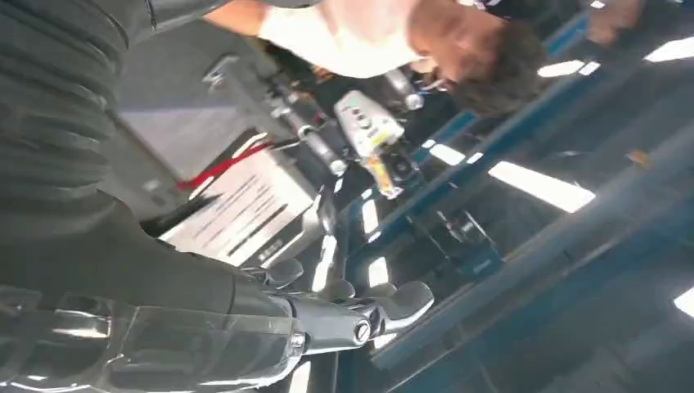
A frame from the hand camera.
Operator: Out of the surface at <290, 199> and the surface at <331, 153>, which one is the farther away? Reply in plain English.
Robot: That would be the surface at <290, 199>.
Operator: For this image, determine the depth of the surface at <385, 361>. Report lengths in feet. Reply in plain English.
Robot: 8.4 feet or so.
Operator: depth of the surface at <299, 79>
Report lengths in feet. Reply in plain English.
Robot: Depth: 6.8 feet.
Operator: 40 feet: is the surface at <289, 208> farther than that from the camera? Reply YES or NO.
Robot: NO.
